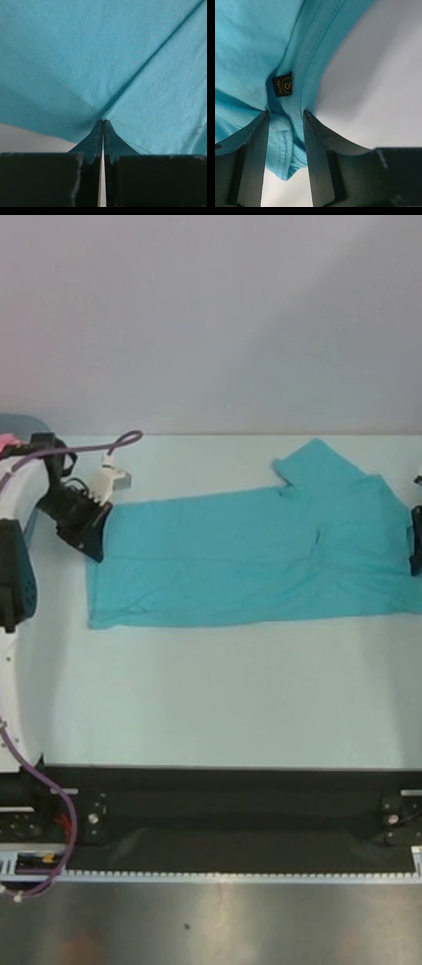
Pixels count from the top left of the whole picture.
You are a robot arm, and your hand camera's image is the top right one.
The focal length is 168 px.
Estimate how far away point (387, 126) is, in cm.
14.3
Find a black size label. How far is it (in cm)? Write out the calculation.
Position in the image: (282, 84)
Edge pixels: (281, 75), (286, 95)
Size in the image = √((286 − 281)² + (95 − 75)²) = 21 px
Physical size ≈ 1.7 cm
Distance from the camera = focal length × physical size ÷ size in the image = 168 × 1.7 ÷ 21 = 13.6 cm
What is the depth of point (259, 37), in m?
0.112
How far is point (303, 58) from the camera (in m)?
0.121
